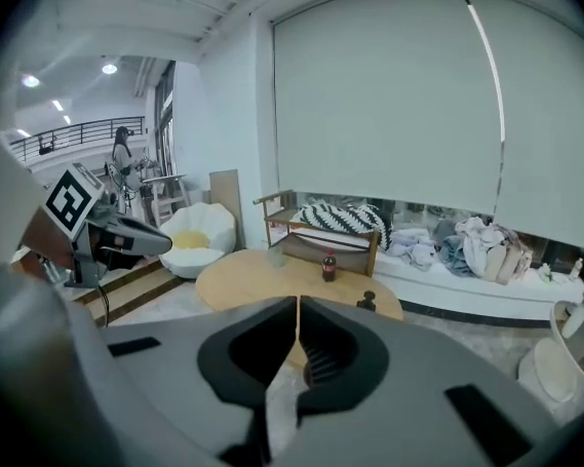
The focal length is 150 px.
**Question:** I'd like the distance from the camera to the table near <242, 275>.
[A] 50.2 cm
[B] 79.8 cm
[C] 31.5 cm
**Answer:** B

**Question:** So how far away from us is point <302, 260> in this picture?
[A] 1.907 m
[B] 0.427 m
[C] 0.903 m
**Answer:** C

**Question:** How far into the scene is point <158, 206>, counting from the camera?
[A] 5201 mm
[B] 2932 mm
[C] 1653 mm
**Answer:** C

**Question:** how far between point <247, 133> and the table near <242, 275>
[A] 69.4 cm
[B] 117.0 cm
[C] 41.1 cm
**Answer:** B

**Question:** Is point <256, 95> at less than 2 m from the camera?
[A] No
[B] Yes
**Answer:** B

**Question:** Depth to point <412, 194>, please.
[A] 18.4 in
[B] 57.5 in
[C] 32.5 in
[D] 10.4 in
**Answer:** C

